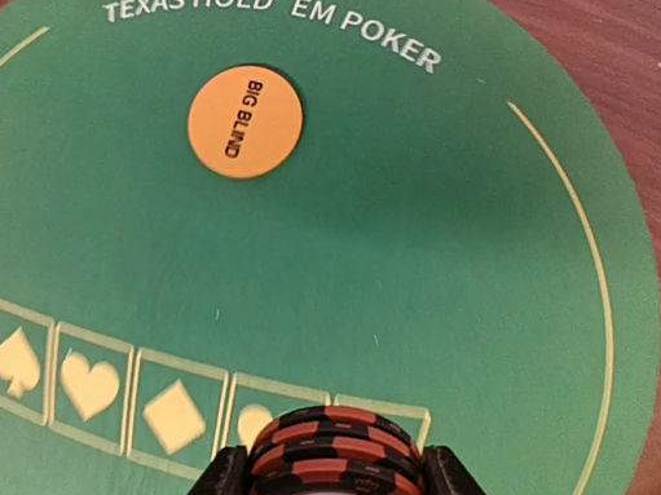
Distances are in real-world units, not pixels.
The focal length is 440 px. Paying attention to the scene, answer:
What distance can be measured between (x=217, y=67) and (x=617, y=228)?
20.4 centimetres

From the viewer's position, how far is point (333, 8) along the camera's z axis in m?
0.18

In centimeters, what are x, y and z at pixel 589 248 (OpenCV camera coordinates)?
(12.3, 0.1, 18.4)

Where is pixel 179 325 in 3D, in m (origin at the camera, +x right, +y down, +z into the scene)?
(-0.065, 0.034, 0.180)

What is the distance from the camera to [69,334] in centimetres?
17.9

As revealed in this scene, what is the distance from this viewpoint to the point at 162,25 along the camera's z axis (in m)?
0.18

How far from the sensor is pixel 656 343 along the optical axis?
0.610ft

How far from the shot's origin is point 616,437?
18.6 centimetres

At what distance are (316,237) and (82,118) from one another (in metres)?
0.12

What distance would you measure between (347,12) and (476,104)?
72 mm

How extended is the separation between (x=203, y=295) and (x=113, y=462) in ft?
0.33

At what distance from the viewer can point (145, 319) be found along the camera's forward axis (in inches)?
7.08

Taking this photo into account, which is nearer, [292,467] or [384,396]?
[292,467]

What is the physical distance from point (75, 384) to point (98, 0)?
0.19 metres

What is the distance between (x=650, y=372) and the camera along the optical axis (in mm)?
186

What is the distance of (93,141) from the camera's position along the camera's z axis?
0.18 meters

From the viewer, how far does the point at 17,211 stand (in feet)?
0.58

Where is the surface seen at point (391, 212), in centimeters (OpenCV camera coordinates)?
(2.5, -1.5, 18.2)

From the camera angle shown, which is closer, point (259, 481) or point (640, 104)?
point (259, 481)

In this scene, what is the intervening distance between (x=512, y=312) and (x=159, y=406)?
6.48 inches
